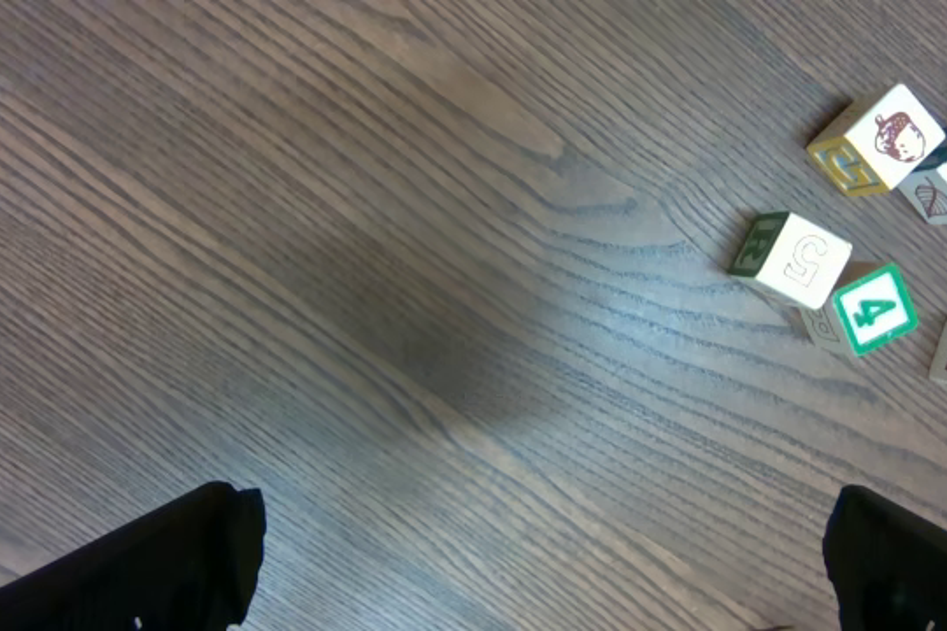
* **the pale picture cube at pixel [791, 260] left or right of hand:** right
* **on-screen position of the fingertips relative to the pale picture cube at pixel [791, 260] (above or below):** below
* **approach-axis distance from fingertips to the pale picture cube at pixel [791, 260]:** 14.2 cm
